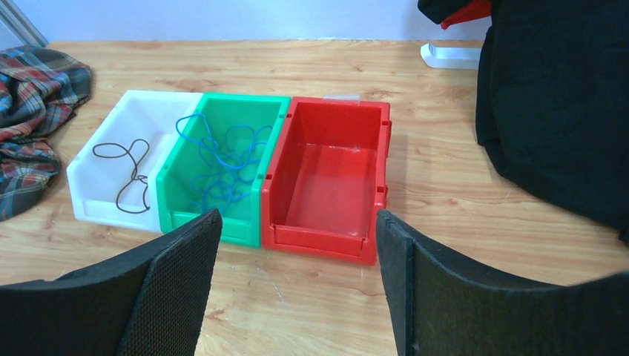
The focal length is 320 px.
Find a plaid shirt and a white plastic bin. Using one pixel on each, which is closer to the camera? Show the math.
Plaid shirt: pixel (44, 78), depth ≈ 54.1 cm
White plastic bin: pixel (147, 111), depth ≈ 46.1 cm
Depths: 46.1 < 54.1
Closer: white plastic bin
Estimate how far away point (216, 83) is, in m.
0.561
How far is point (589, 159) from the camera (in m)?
0.309
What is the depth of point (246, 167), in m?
0.439
